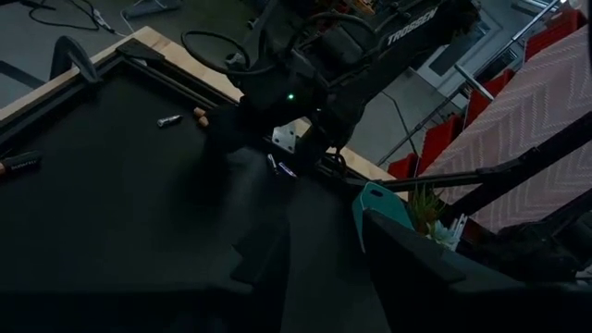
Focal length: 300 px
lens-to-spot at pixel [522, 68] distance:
50.9 inches
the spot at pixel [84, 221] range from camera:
12.4 inches
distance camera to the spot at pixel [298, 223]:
19.7 inches
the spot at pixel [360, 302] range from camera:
18.3 inches
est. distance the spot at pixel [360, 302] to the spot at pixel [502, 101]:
50.8 inches
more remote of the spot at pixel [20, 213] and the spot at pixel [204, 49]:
the spot at pixel [204, 49]
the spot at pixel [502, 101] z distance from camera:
52.1 inches
